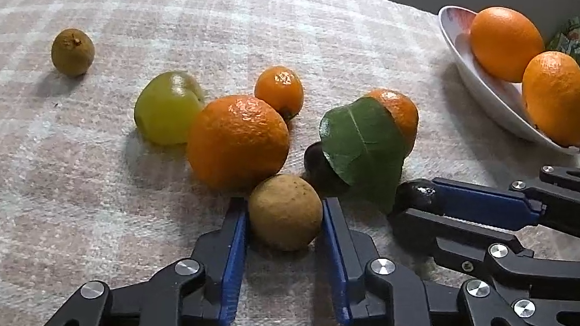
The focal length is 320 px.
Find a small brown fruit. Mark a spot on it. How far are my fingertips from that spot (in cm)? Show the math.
Where the fingertips would meet: at (284, 207), depth ≈ 13.1 cm
Small brown fruit: at (284, 207), depth ≈ 10.5 cm
Ahead = object depth − fingertip depth = 10.5 − 13.1 = -2.6 cm
Right of the fingertips ≈ 0.0 cm
Down from the fingertips ≈ -0.7 cm
Straight-line distance = √(ahead² + right² + down²) = √((-2.6)² + 0.0² + (-0.7)²) = 2.7 cm
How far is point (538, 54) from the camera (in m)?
0.18
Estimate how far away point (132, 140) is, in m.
0.13
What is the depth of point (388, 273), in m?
0.07
